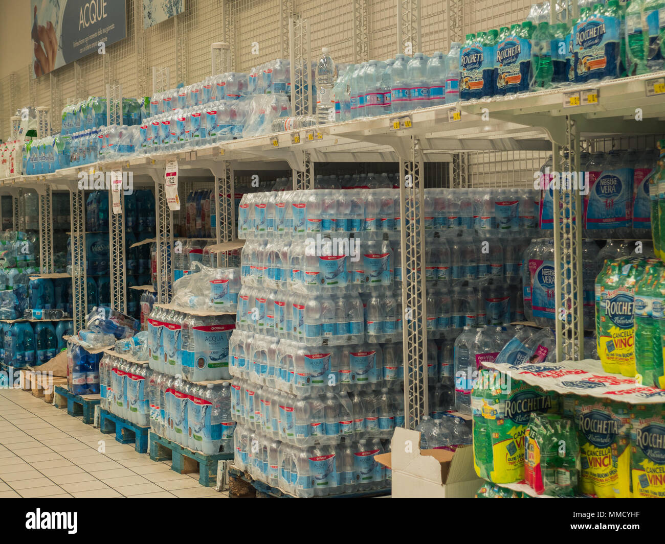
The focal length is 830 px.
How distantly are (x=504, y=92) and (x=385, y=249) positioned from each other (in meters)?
1.85

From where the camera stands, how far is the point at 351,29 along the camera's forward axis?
8.15m

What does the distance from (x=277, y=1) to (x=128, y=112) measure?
2.12 m

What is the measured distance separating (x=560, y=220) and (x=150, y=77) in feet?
32.3

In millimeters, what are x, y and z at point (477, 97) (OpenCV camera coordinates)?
(656, -794, 3785)

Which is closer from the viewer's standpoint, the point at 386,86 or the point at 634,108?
the point at 634,108

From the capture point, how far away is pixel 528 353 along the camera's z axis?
4.69 m

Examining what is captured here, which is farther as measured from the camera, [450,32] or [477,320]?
[450,32]

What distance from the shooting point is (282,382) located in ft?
17.5

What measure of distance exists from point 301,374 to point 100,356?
4.50m

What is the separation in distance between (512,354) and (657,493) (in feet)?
4.74

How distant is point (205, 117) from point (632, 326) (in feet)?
13.9

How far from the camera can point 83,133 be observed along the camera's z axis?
956cm

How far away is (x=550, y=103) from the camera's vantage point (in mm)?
3391

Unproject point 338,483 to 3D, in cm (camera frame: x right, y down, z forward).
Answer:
(4, 135, 530)

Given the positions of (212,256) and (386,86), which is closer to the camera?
(386,86)

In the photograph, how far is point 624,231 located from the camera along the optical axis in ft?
14.3

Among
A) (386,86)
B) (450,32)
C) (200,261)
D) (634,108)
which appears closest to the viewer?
(634,108)

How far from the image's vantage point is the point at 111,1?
13.5 metres

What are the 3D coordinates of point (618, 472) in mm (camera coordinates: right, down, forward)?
(1205, 848, 3520)

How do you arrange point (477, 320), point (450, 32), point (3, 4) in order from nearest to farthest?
point (477, 320) < point (450, 32) < point (3, 4)

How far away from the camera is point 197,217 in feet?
29.1
